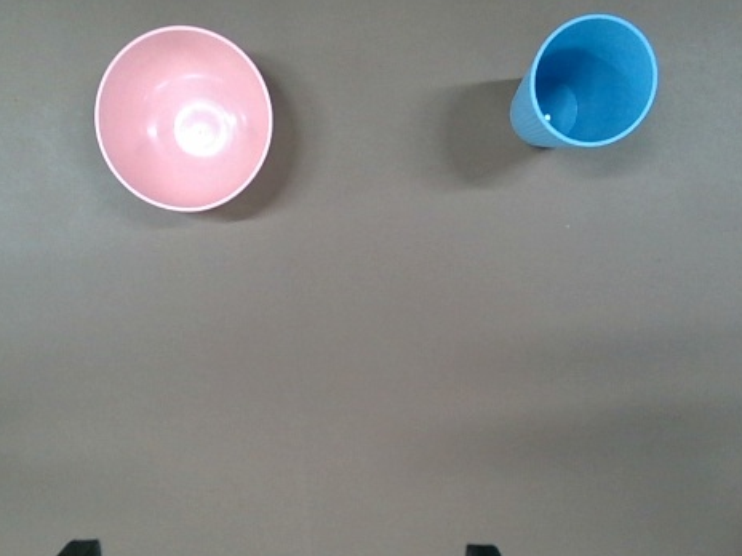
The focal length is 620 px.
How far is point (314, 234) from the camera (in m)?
0.53
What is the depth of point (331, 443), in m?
0.55
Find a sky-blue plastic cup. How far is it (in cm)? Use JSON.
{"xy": [587, 91], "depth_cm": 47.7}
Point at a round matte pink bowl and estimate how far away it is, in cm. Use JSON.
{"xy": [183, 103], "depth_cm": 50.2}
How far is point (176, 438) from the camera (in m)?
0.56
